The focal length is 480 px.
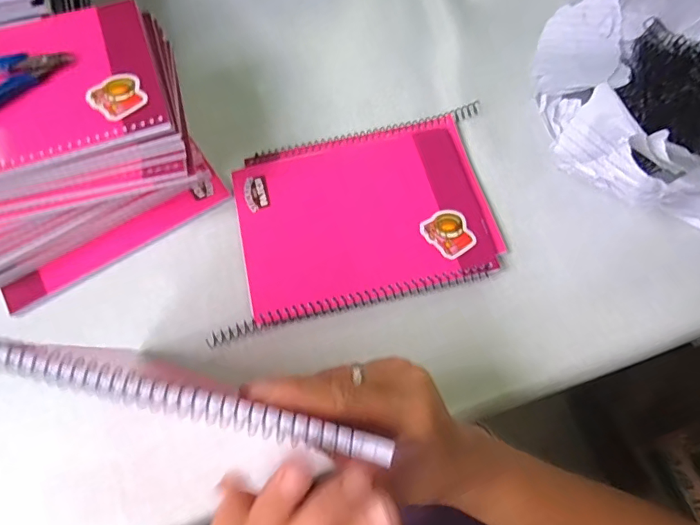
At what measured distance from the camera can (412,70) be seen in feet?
1.593

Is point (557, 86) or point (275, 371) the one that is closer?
point (275, 371)

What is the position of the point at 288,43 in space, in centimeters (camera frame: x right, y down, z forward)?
(-6.6, -23.4, 51.4)

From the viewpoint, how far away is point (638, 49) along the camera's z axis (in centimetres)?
47.4

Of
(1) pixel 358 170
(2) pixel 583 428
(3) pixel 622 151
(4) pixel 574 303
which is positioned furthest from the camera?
(2) pixel 583 428

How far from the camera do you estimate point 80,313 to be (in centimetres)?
38.3

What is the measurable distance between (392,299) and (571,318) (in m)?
0.139

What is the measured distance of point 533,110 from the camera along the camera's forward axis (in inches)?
17.88

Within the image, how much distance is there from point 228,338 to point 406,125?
0.250 meters

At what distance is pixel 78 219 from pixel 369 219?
0.231 meters

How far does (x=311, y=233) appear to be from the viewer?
0.402 m

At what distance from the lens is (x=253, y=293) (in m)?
0.377

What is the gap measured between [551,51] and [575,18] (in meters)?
0.039

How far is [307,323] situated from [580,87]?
32.9 cm

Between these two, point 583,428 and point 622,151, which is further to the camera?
point 583,428

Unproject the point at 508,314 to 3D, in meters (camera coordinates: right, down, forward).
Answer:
(0.123, 0.041, 0.378)

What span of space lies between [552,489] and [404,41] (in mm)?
432

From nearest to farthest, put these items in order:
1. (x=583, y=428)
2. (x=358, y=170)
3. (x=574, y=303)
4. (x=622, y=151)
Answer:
1. (x=622, y=151)
2. (x=574, y=303)
3. (x=358, y=170)
4. (x=583, y=428)

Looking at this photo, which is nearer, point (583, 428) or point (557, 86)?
point (557, 86)

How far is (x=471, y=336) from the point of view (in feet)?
1.222

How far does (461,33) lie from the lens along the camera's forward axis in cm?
50.8

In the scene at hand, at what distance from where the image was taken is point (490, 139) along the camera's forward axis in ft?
1.477

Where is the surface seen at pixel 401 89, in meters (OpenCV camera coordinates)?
(0.051, -0.171, 0.476)
